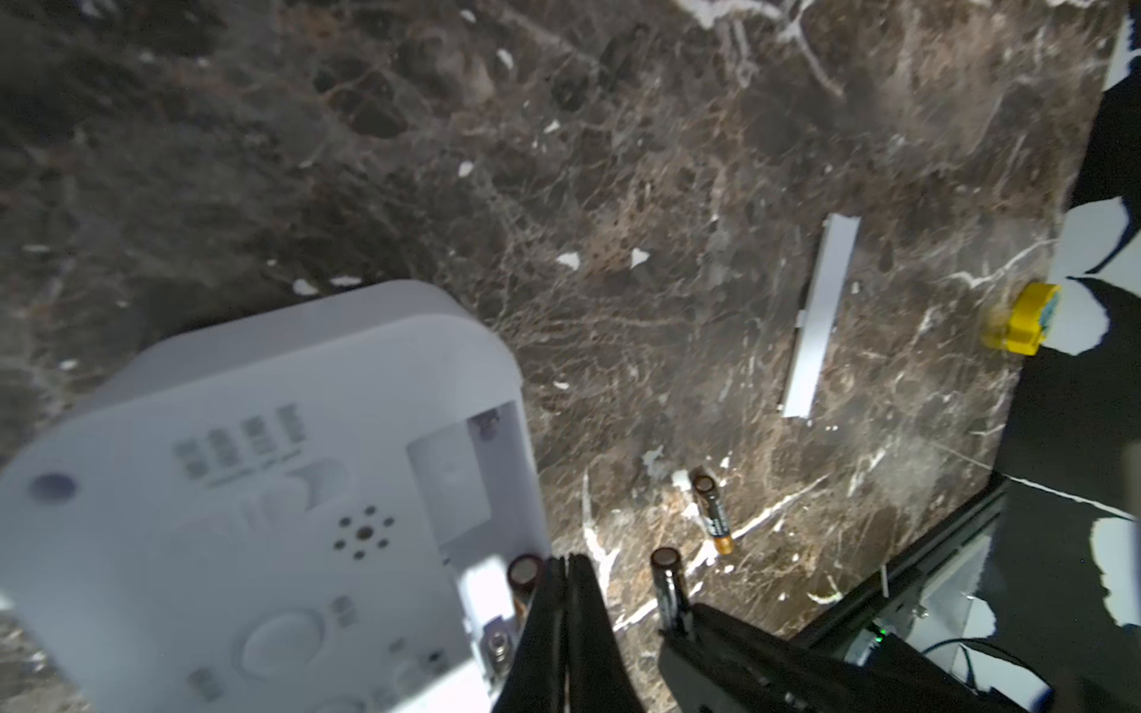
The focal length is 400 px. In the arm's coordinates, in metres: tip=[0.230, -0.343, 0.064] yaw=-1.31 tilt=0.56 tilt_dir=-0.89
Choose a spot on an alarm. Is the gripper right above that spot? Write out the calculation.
Alarm: at (277, 494)
Where the gripper would land: (490, 474)
Error right in the image ≈ -0.051 m
Error up in the image ≈ 0.035 m, ignoring height (the point only appears below the landing spot because of the viewpoint)
Image right, in the arm's axes = (cos(yaw), sin(yaw)) = (cos(-1.31), sin(-1.31)) = (0.258, -0.966)
Image up, in the arm's axes = (-sin(yaw), cos(yaw)) = (0.966, 0.258)
Move = error right × image right + error up × image up = -0.051 × (0.258, -0.966) + 0.035 × (0.966, 0.258) = (0.021, 0.058) m
Target = tip + move = (0.230, -0.343) + (0.021, 0.058) = (0.251, -0.285) m
Distance to move = √(0.021² + 0.058²) = 0.062 m
Lined up (within 0.02 m)? 0.062 ≥ 0.02, so no
